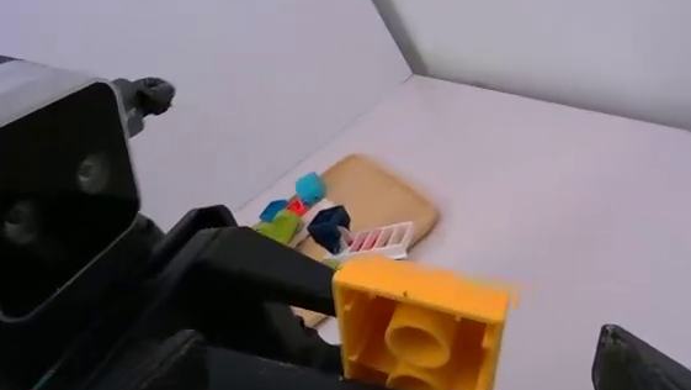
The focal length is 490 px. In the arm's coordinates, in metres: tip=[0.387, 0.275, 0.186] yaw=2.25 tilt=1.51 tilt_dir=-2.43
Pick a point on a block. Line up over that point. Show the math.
Block: pixel (420, 326)
Going straight down, the gripper lands at: (408, 366)
Offset right in the image ≈ 0.007 m
Offset up in the image ≈ 0.001 m
Image right, in the arm's axes = (cos(yaw), sin(yaw)) = (cos(2.25), sin(2.25)) = (-0.628, 0.778)
Image up, in the arm's axes = (-sin(yaw), cos(yaw)) = (-0.778, -0.628)
Move = offset right · image right + offset up · image up = 0.007 · (-0.628, 0.778) + 0.001 · (-0.778, -0.628) = (-0.005, 0.005) m
Goal = tip + move = (0.387, 0.275) + (-0.005, 0.005) = (0.382, 0.280) m
Length of the move = √((-0.005)² + 0.005²) = 0.007 m
Lined up before the move (within 0.02 m)? 0.007 < 0.02, so yes
